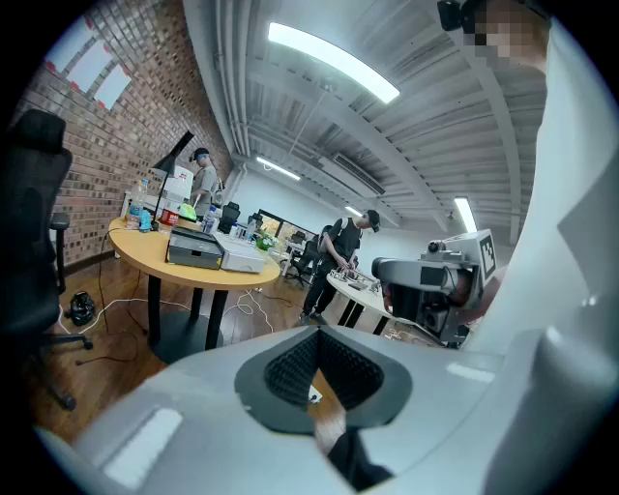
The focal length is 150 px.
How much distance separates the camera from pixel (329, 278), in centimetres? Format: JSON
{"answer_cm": 126.9}
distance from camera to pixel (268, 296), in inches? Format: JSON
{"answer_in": 79.8}
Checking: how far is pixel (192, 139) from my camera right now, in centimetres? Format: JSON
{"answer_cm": 156.5}
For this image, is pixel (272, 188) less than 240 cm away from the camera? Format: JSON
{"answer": false}
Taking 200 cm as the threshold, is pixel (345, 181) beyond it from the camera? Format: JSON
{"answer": true}
